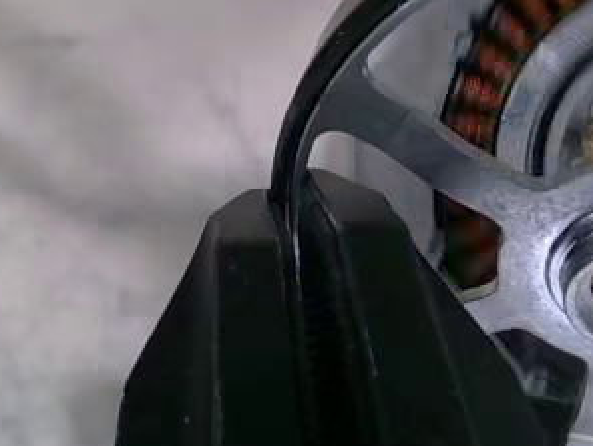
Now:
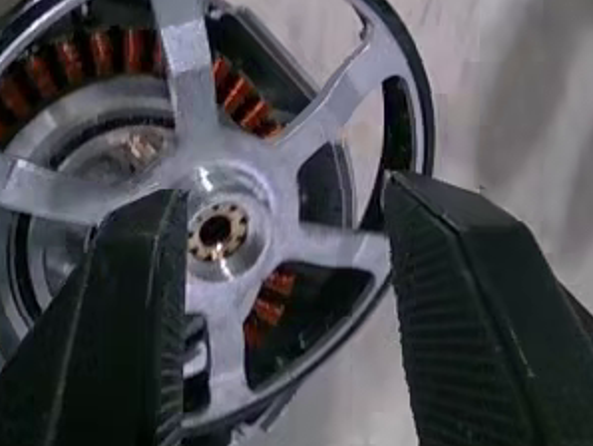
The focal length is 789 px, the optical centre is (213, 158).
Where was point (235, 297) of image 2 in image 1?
moved
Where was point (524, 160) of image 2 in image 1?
out of view
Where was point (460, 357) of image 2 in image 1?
on the gripper
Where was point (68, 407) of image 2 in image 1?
on the gripper
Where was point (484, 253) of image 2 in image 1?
on the gripper
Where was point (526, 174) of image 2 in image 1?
out of view
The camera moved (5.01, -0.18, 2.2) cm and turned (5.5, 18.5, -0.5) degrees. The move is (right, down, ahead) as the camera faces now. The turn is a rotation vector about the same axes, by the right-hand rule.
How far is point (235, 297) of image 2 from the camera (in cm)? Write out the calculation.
In image 1: it moved, so can't triangulate
Depth: about 11.6 cm
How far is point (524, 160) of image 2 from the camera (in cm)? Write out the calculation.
In image 1: out of view, so can't triangulate
Depth: about 22.5 cm
